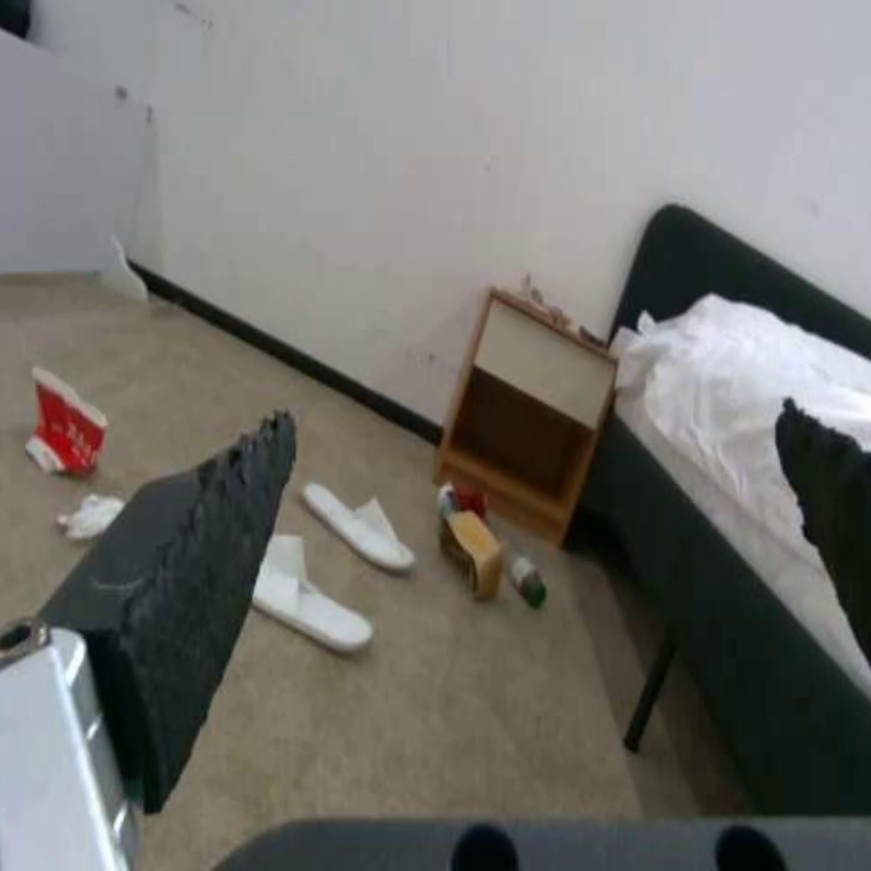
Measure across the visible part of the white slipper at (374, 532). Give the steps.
Real span: about 25.6 cm
Edges: (319, 483), (412, 566)
Span in pixels = sqrt((412 - 319)^2 + (566 - 483)^2) = 125 px
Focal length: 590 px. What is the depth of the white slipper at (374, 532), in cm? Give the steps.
Depth = focal length * real span / span in pixels = 590 * 25.6 / 125 = 120.8 cm
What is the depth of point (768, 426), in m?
0.865
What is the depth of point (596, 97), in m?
1.778
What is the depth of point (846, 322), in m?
1.872
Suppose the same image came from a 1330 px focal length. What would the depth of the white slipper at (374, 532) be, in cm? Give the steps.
Depth = focal length * real span / span in pixels = 1330 * 25.6 / 125 = 272.4 cm
